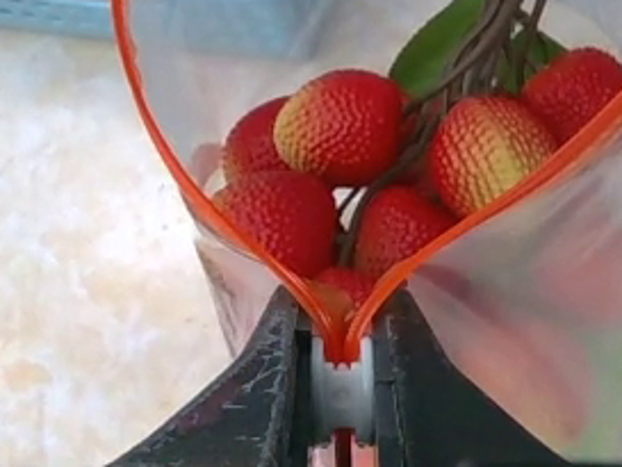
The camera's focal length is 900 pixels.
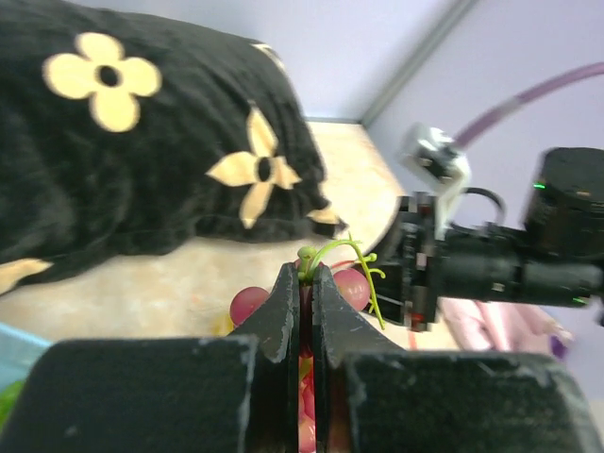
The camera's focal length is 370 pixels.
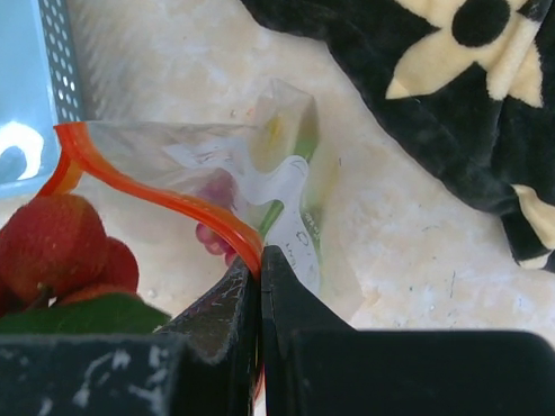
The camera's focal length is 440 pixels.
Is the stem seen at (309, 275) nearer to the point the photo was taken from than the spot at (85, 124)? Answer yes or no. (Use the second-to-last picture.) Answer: Yes
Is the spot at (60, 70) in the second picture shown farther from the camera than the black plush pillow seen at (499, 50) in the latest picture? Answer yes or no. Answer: Yes
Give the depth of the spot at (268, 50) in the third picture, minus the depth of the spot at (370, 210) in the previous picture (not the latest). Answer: -16.7 inches
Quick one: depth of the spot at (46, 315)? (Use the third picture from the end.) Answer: 17.1 inches
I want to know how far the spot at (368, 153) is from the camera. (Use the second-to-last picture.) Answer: 37.5 inches
